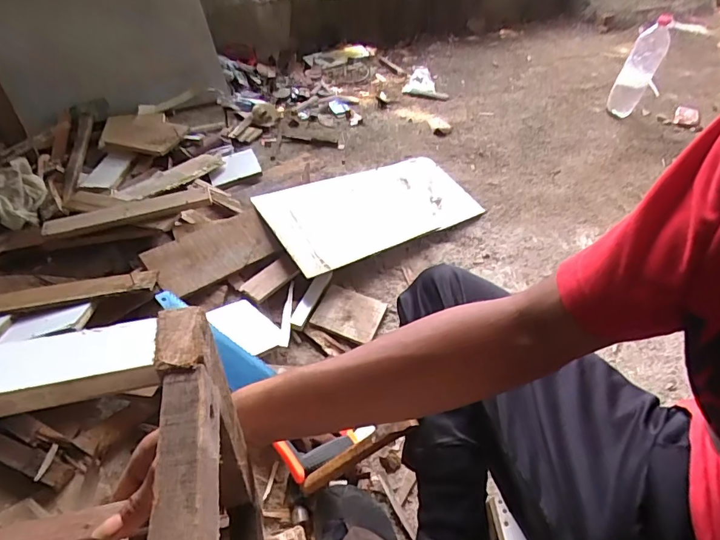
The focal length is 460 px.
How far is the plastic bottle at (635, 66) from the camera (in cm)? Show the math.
Edges: (672, 16), (618, 118)
Real size ≈ 38.1 cm
Apparent size = √((672 − 618)² + (118 − 16)²) = 115 px
Distance from the camera = focal length × real size ÷ apparent size = 460 × 38.1 ÷ 115 = 152.4 cm
